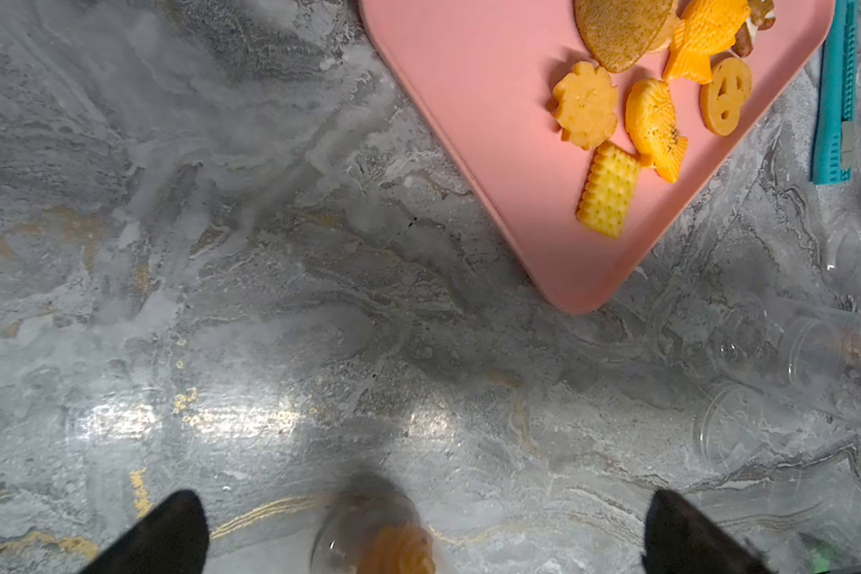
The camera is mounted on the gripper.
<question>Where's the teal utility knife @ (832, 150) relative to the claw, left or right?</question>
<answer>Right</answer>
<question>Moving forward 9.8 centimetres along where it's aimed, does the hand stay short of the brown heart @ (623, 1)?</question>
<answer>Yes</answer>
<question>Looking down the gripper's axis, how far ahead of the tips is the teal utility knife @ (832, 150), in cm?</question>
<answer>28.7 centimetres</answer>
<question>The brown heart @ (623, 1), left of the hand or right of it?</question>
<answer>Right</answer>
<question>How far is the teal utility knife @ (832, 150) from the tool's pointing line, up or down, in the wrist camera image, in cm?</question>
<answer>Up by 0.2 centimetres</answer>
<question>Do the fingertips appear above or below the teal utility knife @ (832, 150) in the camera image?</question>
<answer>Below</answer>
